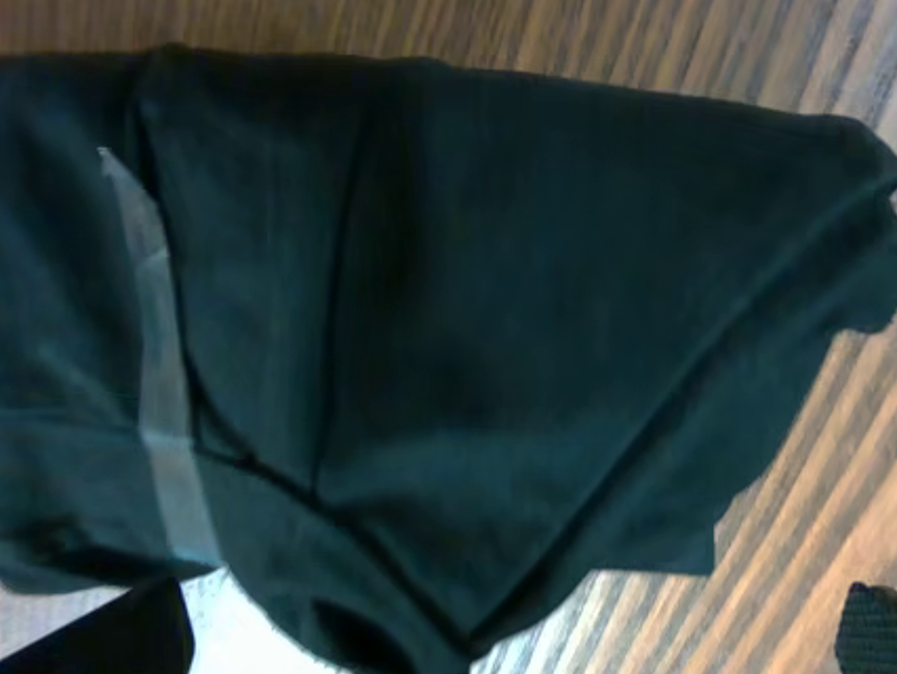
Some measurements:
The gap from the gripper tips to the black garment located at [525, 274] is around 5.9cm.
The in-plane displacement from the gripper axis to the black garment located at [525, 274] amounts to 0.1cm left and 3.4cm up.
